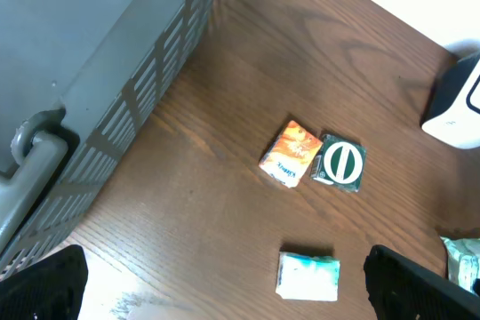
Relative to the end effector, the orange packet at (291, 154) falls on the right.
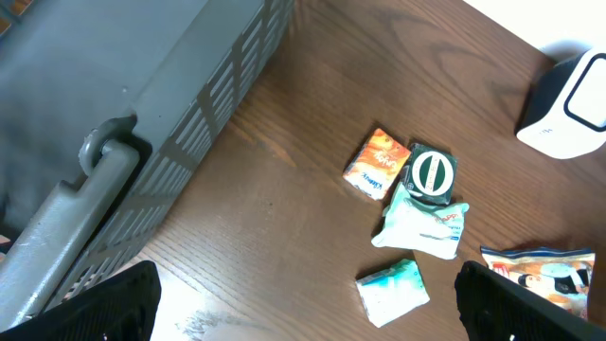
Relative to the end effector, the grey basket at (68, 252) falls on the left.
